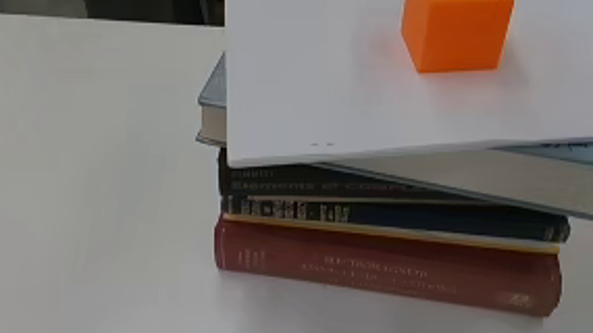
How long is the red book at (514, 282) in reality? Tell me briefly.
Answer: Measured along its longest side, the red book at (514, 282) is about 0.236m.
Give the depth of the red book at (514, 282) relative to the camera. Tell me briefly.
Answer: Looking through the camera, the red book at (514, 282) is about 0.424m away.
